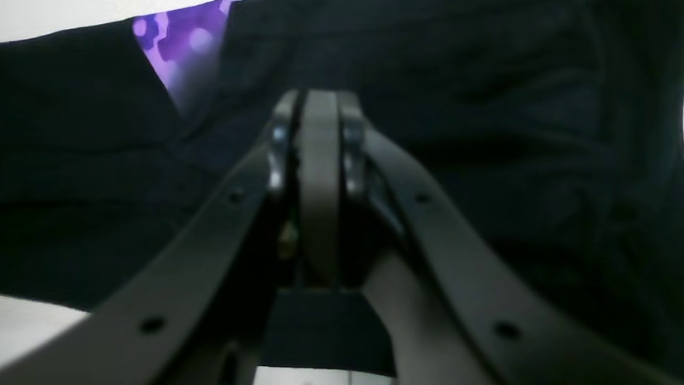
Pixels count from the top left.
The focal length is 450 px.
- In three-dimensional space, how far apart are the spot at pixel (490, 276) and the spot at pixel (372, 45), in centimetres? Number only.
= 17.2
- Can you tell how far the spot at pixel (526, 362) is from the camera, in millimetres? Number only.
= 55
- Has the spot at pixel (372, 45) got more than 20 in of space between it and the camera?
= no
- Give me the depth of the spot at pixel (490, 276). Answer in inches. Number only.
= 2.7
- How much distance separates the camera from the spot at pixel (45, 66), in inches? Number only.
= 11.9
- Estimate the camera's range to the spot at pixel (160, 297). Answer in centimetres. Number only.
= 6.3
